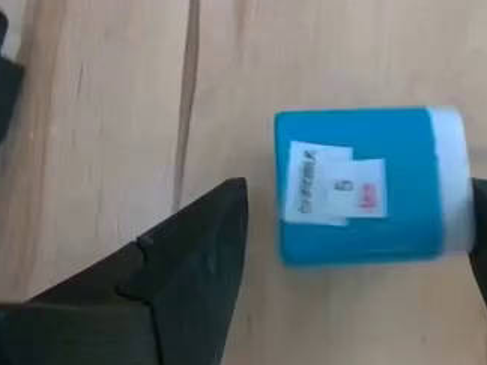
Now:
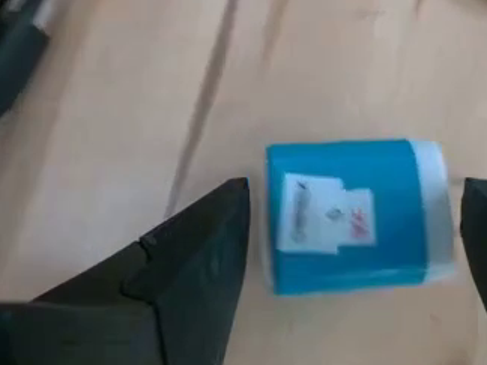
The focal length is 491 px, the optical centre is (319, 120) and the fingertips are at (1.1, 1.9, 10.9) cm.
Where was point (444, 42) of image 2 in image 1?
out of view
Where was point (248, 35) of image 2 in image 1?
[217, 18]
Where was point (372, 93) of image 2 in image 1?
[356, 47]
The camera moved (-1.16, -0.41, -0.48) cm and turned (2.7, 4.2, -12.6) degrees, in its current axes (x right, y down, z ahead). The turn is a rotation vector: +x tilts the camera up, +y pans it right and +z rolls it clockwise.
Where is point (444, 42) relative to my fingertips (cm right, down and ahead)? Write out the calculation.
In image 1: out of view, so can't triangulate
Depth ≈ 15.1 cm
Right of the camera = (x - centre x) * depth / focal length = (444 - 319) * 15.1 / 491 = 3.8 cm
Down from the camera = (y - centre y) * depth / focal length = (42 - 120) * 15.1 / 491 = -2.4 cm
From the fingertips = (right, down, depth) - fingertips = (3.8, -2.4, 15.1) - (1.1, 1.9, 10.9) = (2.7, -4.3, 4.2) cm
Between the fingers? no
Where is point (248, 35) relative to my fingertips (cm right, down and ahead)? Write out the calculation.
In image 1: (217, 18)
Lens distortion: small
Corrected for the turn = (217, 18) rotated by (-2.7, -4.2, 12.6) degrees = (203, 16)
Disparity in x = 203 - 248 = -45 px
Pixels from centre = 203 - 319 = -116 px
Depth = (focal length * move right - pixels from centre * move ahead) / disparity = (491 * (-1.16) - (-116) * (-0.48)) / (-45) = (-569.56 - 55.68) / (-45) = -625.24 / (-45) = 13.9 cm
Right of the camera = (x - centre x) * depth / focal length = (248 - 319) * 13.9 / 491 = -2.0 cm
Down from the camera = (y - centre y) * depth / focal length = (35 - 120) * 13.9 / 491 = -2.4 cm
From the fingertips = (right, down, depth) - fingertips = (-2.0, -2.4, 13.9) - (1.1, 1.9, 10.9) = (-3.1, -4.3, 3.0) cm
Between the fingers? no
